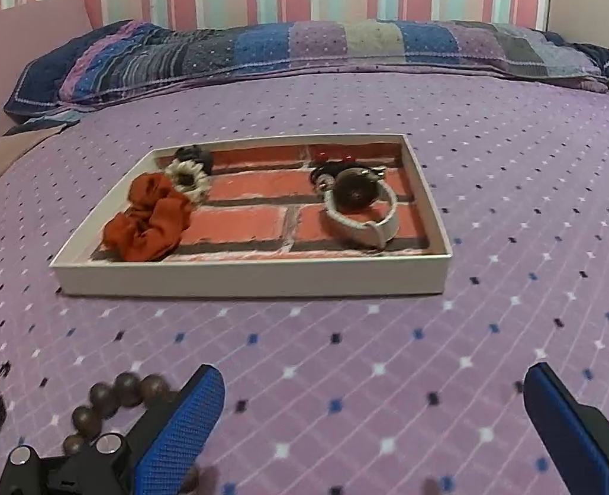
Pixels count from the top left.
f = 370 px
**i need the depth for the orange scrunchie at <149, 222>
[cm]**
31.4 centimeters

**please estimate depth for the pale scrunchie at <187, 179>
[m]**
0.395 meters

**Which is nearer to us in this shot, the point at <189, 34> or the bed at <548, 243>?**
the bed at <548, 243>

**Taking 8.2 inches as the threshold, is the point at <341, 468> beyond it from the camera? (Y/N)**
N

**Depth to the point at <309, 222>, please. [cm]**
33.6 centimeters

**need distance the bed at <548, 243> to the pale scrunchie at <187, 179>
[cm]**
37.8 centimeters

